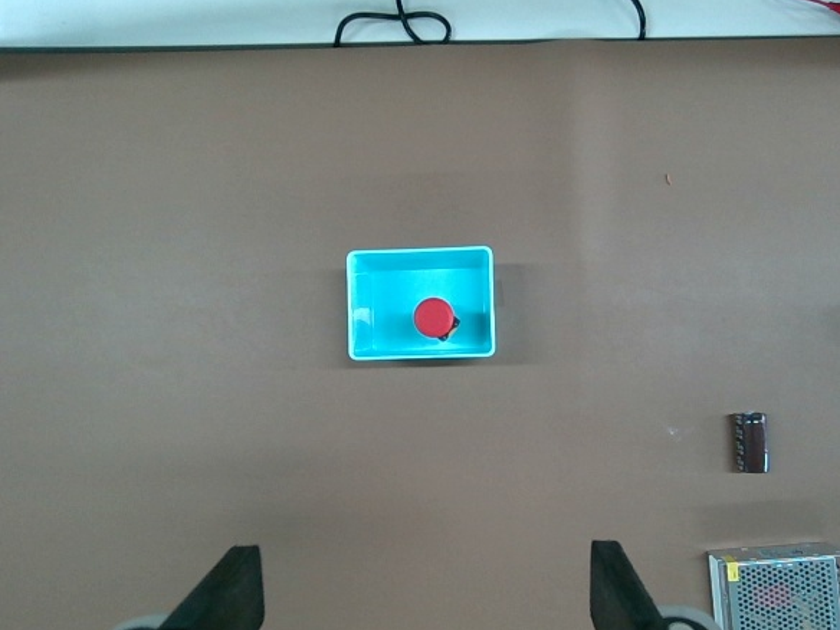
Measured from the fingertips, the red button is 383 mm away.
